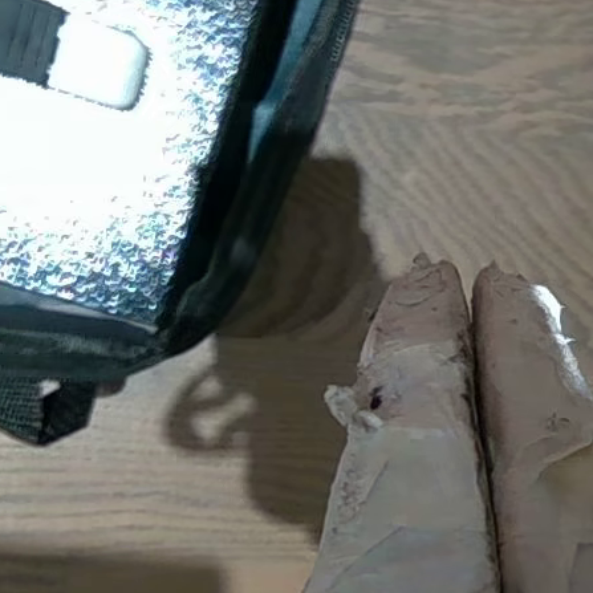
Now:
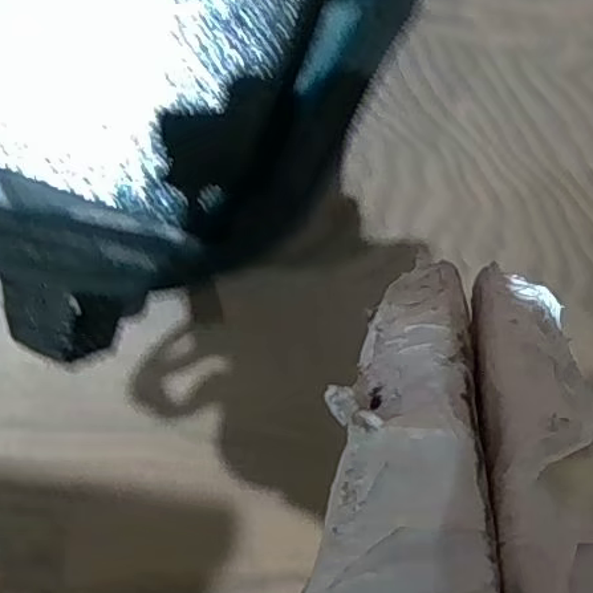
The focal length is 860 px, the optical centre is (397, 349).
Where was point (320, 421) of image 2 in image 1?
[298, 477]
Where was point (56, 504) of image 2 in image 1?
[52, 572]
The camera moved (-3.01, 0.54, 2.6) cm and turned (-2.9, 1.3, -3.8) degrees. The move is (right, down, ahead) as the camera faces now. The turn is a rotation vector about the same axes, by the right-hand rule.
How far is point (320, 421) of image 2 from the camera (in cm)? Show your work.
Match in image 1: (298, 477)
Lens distortion: small
Corrected for the turn = (298, 477) rotated by (2.9, -1.3, 3.8) degrees = (272, 426)
Shift in x = 272 - 320 = -48 px
Pixels from centre = 272 - 397 = -125 px
Depth = (focal length * move right - pixels from centre * move ahead) / shift = (860 * (-3.01) - (-125) * 2.6) / (-48) = (-2588.6 - (-325)) / (-48) = -2263.6 / (-48) = 47.2 cm
